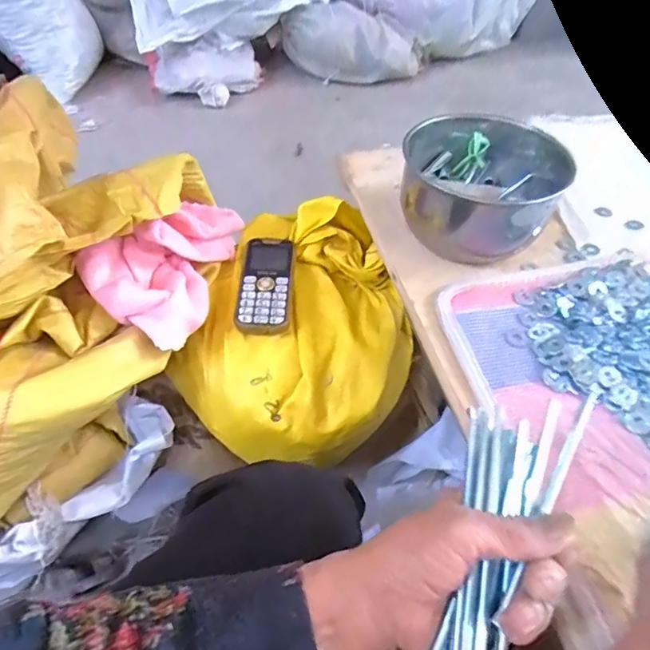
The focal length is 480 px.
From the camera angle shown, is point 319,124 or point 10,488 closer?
point 10,488

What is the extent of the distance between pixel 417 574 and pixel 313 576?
6.0cm

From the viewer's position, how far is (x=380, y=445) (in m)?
0.609

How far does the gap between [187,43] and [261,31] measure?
1.062ft

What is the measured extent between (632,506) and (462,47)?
222.9 cm

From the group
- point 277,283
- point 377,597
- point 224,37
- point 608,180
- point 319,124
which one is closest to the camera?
point 377,597

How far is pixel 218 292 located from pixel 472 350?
0.292 metres

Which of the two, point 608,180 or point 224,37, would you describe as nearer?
point 608,180

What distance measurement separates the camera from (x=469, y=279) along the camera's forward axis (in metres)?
0.485

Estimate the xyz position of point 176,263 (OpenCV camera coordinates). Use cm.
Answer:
(-16.9, -7.0, 55.1)

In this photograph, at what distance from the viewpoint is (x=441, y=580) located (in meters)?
0.257

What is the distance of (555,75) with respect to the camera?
1951 millimetres

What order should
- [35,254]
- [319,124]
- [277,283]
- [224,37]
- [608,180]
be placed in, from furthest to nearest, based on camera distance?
[224,37] → [319,124] → [608,180] → [277,283] → [35,254]

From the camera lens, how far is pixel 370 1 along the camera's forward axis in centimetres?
226.2

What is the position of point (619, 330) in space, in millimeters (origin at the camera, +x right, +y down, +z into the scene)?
(260, 5, 428)

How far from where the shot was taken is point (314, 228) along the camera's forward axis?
588 millimetres

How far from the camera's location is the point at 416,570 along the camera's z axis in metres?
0.258

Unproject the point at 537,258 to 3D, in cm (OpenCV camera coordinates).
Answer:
(22.7, -7.1, 51.8)

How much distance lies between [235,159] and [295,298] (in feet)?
4.144

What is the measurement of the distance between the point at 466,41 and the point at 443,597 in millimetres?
2338

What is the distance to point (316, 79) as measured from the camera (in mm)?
2009

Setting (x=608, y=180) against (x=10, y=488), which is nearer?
(x=10, y=488)

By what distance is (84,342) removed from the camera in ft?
1.576
